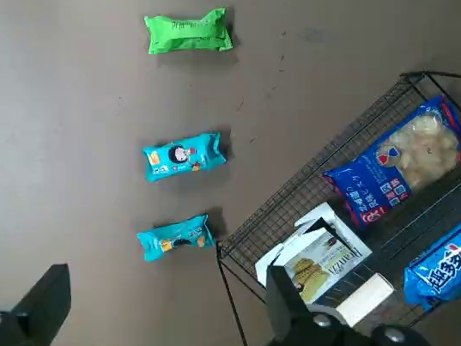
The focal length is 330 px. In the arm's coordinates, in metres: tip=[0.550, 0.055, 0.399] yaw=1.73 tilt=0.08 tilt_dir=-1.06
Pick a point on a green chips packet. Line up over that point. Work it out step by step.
Green chips packet: at (189, 32)
Where the gripper would land: (201, 154)
Error right in the image ≈ -0.016 m
Error up in the image ≈ 0.176 m
Image right, in the arm's axes = (cos(yaw), sin(yaw)) = (cos(1.73), sin(1.73)) = (-0.159, 0.987)
Image up, in the arm's axes = (-sin(yaw), cos(yaw)) = (-0.987, -0.159)
Move = error right × image right + error up × image up = -0.016 × (-0.159, 0.987) + 0.176 × (-0.987, -0.159) = (-0.171, -0.044) m
Goal = tip + move = (0.550, 0.055) + (-0.171, -0.044) = (0.379, 0.011) m
Length of the move = √((-0.171)² + (-0.044)²) = 0.177 m
Already lined up (within 0.02 m)? 0.177 ≥ 0.02, so no
